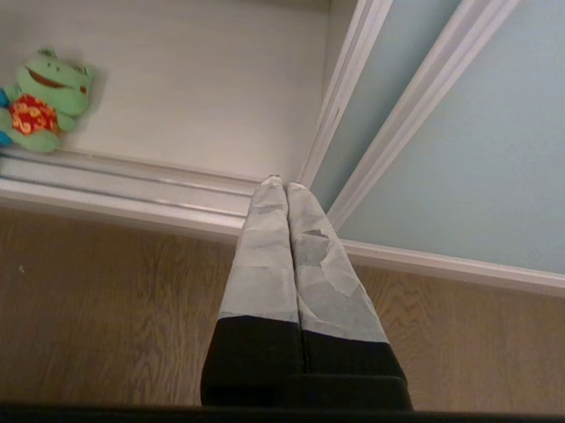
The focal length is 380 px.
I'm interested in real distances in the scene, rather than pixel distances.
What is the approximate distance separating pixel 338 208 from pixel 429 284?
35.2cm

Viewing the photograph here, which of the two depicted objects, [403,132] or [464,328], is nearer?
[403,132]

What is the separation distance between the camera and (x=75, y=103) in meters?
0.67

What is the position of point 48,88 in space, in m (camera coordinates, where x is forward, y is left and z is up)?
(0.639, 0.421, 0.223)

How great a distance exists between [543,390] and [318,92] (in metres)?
0.73

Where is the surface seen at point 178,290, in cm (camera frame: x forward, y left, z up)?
(71.2, 20.2, -15.3)

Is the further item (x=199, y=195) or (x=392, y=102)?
(x=199, y=195)

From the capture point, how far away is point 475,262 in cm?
70.9

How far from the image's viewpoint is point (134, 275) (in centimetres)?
70.8

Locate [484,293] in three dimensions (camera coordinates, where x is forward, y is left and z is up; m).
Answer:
(0.814, -0.417, -0.170)

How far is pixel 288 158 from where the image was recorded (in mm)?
752

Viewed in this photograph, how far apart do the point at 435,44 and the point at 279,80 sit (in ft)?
1.80

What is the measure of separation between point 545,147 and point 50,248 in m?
0.79

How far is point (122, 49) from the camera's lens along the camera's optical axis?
2.557 ft

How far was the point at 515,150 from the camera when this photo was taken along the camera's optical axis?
38.7cm

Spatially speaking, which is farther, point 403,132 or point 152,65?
point 152,65

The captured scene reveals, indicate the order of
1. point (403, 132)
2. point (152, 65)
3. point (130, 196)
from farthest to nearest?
point (152, 65) > point (130, 196) > point (403, 132)

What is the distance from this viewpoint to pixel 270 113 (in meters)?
0.78

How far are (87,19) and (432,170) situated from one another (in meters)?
0.79

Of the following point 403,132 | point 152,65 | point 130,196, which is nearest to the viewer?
point 403,132

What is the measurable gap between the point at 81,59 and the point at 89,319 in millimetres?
535

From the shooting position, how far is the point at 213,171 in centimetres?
72.1

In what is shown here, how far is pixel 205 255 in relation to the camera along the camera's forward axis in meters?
0.75
